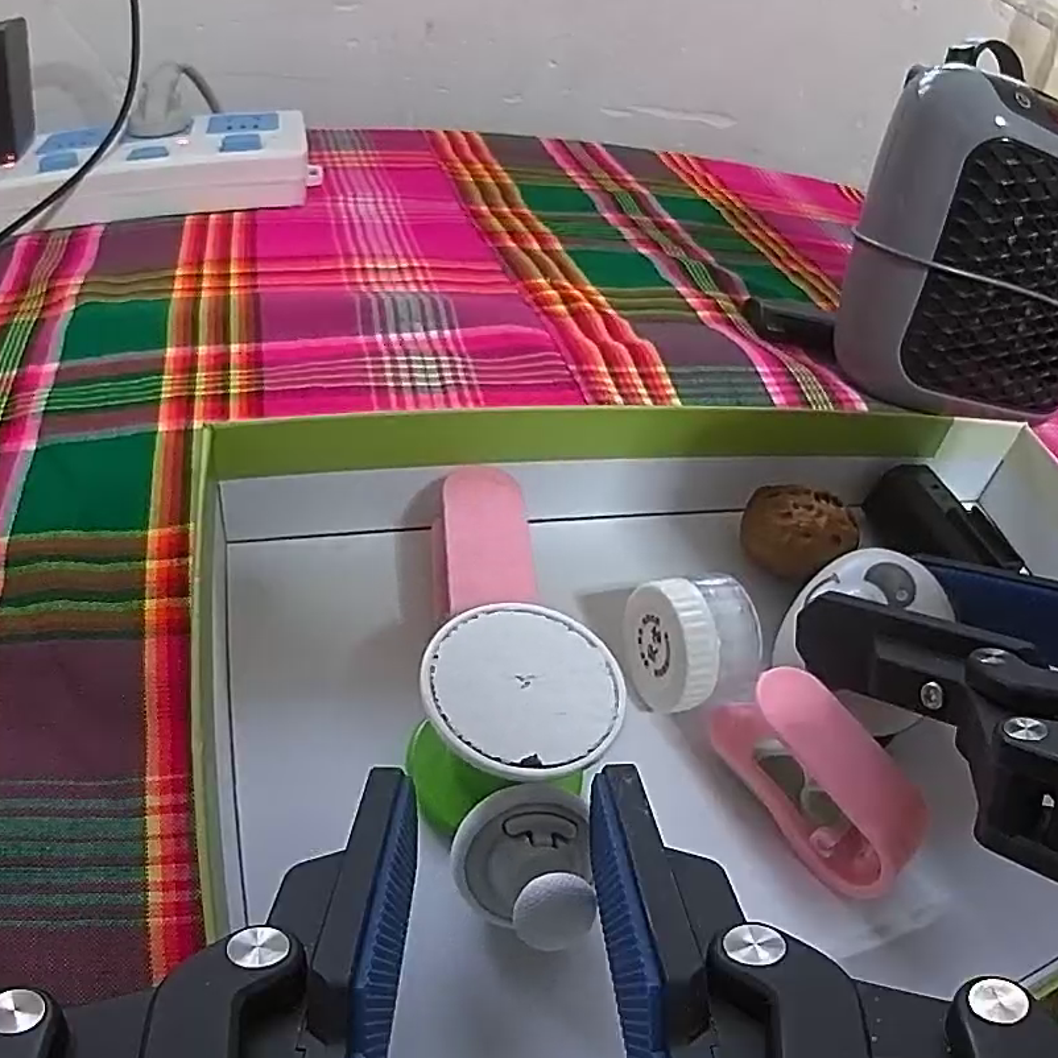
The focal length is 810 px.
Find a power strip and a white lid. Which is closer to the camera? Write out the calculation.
Power strip: pixel (239, 160), depth ≈ 29.5 cm
White lid: pixel (517, 685), depth ≈ 12.9 cm
Depths: 12.9 < 29.5
Closer to the camera: white lid
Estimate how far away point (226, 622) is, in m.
0.16
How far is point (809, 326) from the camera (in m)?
0.29
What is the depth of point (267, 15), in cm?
38.8
